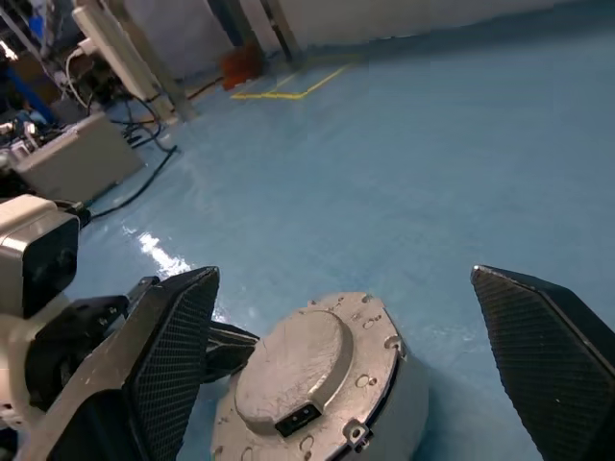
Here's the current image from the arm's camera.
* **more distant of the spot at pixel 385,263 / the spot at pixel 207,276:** spot at pixel 385,263
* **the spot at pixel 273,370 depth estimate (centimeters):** 15.3
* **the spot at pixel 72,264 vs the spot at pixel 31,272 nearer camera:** spot at pixel 31,272
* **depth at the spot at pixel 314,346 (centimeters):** 15.1
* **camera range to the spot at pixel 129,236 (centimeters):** 50.0
